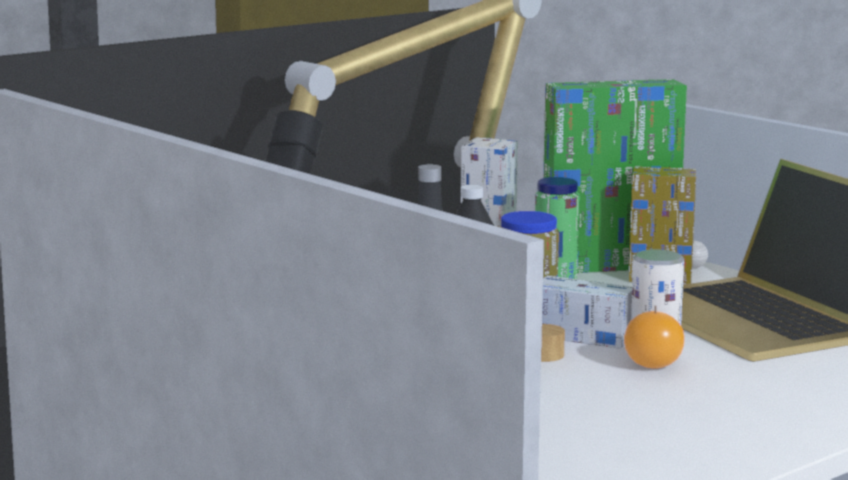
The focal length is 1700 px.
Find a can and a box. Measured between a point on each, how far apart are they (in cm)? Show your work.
Can: pixel (657, 283), depth: about 221.0 cm
Box: pixel (587, 310), depth: about 224.8 cm
Offset across the image: about 9.5 cm
Depth offset = 224.8 - 221.0 = 3.8 cm
Straight-line distance = sqrt(offset across the image^2 + depth offset^2) = sqrt(9.5^2 + 3.8^2) = 10.2 cm
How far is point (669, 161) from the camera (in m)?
2.58
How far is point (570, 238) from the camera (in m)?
2.51
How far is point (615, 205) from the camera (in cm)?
257.7
